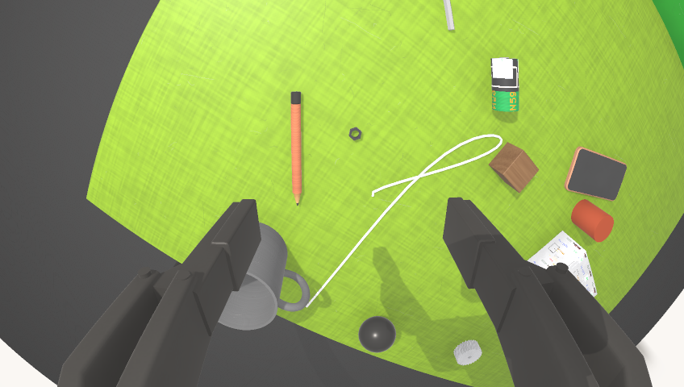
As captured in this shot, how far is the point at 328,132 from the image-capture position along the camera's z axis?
0.35 meters

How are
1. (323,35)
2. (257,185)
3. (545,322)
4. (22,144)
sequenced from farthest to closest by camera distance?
1. (22,144)
2. (257,185)
3. (323,35)
4. (545,322)

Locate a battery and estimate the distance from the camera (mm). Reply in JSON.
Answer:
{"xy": [505, 84], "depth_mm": 302}

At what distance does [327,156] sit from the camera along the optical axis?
1.181 ft

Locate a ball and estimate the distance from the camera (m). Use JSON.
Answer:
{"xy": [377, 334], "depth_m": 0.412}

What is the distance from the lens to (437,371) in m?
0.53

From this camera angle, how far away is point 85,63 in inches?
42.43

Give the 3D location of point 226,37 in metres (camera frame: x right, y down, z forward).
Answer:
(-0.127, -0.172, 0.301)

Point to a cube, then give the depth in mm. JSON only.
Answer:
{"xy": [514, 167], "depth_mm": 332}

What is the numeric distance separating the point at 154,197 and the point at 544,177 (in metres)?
0.54

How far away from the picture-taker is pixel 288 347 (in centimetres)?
178.1

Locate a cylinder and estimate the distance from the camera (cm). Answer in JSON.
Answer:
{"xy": [592, 220], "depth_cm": 36.0}

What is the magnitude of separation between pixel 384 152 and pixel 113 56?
144.5cm

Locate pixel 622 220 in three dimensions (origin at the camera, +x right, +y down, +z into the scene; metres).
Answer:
(0.524, 0.051, 0.422)

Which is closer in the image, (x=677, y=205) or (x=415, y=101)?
(x=415, y=101)

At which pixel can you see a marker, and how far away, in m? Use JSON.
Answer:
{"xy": [296, 144], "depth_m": 0.341}

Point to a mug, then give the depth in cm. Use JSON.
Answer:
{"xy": [255, 295], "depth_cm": 38.2}

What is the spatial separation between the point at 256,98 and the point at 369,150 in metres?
0.14

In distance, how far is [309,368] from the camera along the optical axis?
1.87 meters

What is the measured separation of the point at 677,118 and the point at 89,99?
208.5 centimetres

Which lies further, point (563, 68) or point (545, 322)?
point (563, 68)

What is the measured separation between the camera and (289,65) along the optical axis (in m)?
0.32

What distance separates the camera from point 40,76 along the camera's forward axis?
1060 millimetres
